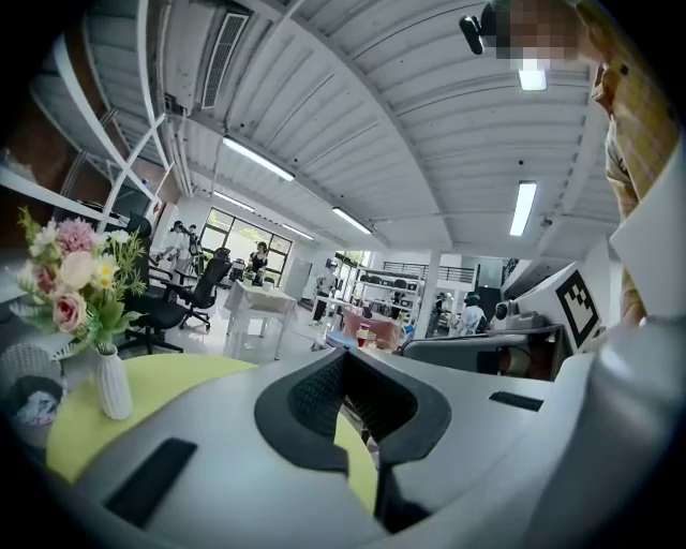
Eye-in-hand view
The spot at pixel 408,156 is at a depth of 175.9 centimetres.
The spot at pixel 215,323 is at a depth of 220.2 centimetres.
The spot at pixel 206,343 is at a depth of 155.8 centimetres.
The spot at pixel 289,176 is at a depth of 243.5 centimetres.
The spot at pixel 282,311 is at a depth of 186.7 centimetres.
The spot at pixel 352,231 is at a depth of 483.8 centimetres.
